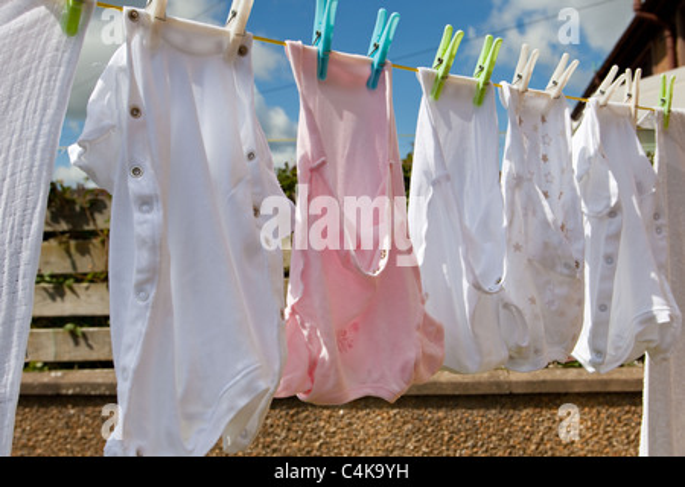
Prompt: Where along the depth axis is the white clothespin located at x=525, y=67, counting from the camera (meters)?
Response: ~1.135 m.

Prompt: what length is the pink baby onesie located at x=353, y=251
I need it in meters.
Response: ~0.383 m.

